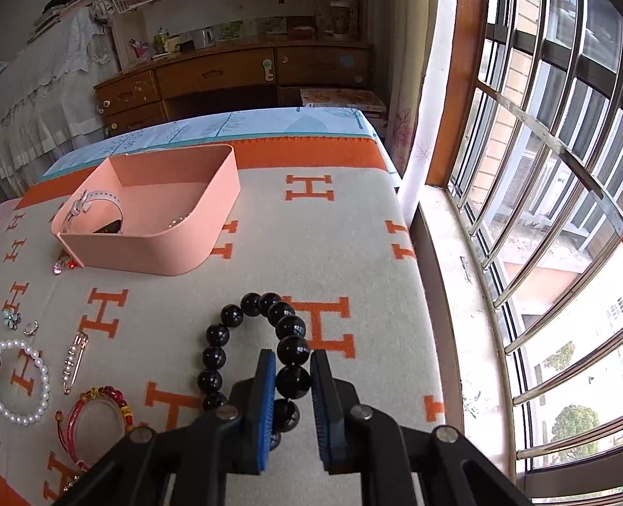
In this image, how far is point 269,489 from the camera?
0.110 meters

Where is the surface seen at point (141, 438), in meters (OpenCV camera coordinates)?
(-0.045, 0.048, 0.053)

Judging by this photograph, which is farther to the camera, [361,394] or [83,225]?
[83,225]

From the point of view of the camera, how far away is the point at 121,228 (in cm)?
23.7

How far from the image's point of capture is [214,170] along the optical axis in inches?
10.74

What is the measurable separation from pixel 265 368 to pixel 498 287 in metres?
0.701

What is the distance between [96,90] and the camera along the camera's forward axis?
2.732 feet

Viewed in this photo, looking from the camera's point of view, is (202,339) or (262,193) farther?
(262,193)

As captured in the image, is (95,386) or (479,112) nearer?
(95,386)

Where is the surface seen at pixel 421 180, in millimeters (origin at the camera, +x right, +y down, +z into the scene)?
(302, -203, 719)

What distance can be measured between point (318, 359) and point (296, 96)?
1.063m

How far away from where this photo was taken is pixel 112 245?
0.599ft

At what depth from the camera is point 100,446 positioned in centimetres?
11.2

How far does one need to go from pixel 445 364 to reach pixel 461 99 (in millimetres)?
716

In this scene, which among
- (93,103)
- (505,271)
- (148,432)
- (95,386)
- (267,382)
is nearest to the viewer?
(148,432)

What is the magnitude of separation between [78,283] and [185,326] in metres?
0.138

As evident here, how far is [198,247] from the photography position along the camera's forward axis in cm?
20.4

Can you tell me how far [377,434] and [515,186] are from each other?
1.190 m

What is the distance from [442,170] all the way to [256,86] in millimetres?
790

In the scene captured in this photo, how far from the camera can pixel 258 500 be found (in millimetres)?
105

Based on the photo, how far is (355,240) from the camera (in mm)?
227

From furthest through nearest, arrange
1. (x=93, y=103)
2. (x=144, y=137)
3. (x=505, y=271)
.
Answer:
1. (x=93, y=103)
2. (x=505, y=271)
3. (x=144, y=137)

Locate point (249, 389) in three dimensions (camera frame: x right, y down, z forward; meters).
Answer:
(-0.021, 0.046, 0.086)
